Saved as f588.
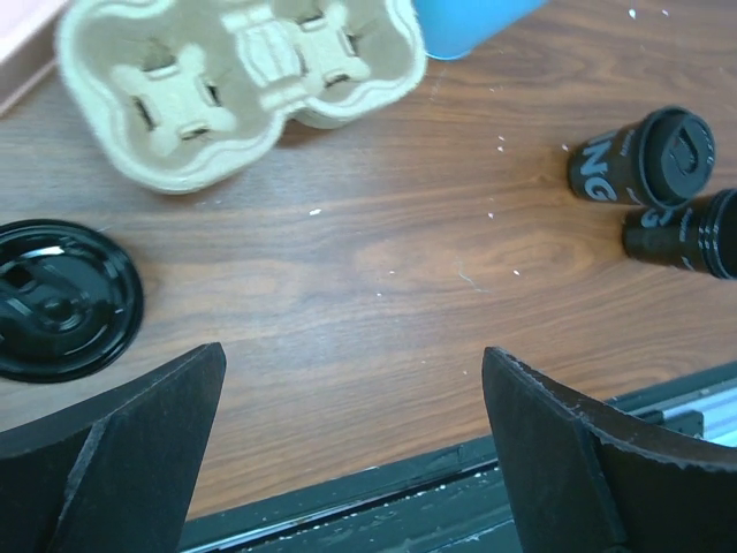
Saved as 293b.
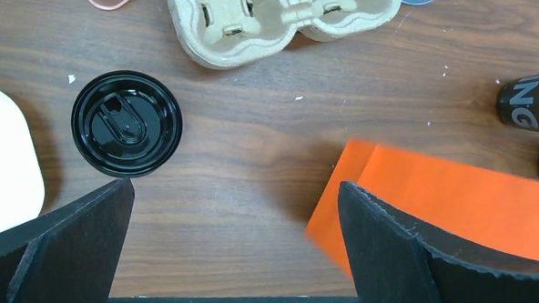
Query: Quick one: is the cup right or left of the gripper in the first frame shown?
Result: Right.
